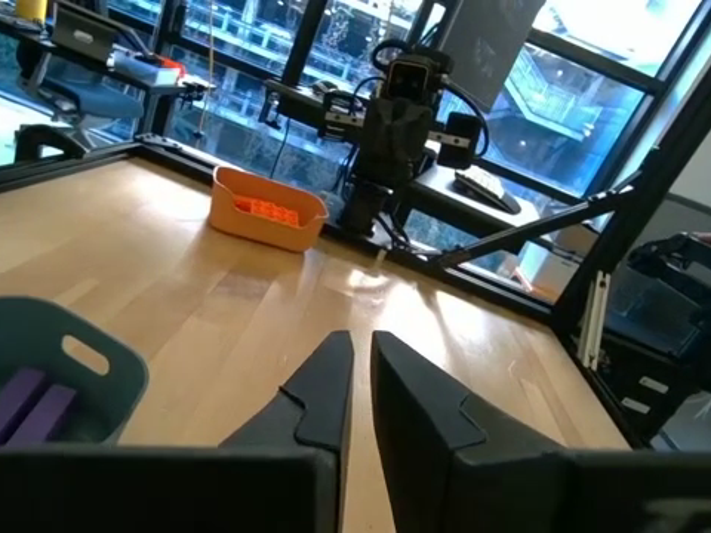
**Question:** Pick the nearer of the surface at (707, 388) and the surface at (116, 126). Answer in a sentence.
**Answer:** Checking the surface at (707, 388) against the surface at (116, 126), the one with less depth is the surface at (707, 388).

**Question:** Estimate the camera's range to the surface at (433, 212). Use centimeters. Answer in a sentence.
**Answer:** In camera coordinates, the surface at (433, 212) has a depth of 113 centimetres.

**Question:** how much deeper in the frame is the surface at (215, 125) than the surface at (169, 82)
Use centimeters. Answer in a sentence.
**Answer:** The depth offset of the surface at (215, 125) relative to the surface at (169, 82) is 152 centimetres.

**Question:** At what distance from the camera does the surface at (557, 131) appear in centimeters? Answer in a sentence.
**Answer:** The surface at (557, 131) lies at roughly 347 centimetres from the camera.

